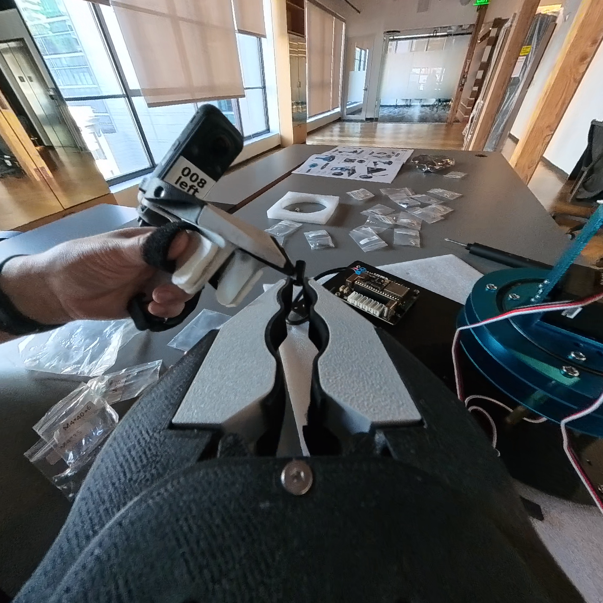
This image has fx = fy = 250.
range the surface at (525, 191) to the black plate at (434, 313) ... 53.3 cm.
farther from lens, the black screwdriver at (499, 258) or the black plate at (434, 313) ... The black screwdriver.
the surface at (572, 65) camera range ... 180.2 cm.
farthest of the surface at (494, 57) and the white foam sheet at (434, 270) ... The surface at (494, 57).
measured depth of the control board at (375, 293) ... 25.3 cm.
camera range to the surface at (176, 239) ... 16.9 cm.
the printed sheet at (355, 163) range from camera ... 76.9 cm.
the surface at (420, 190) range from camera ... 59.2 cm.
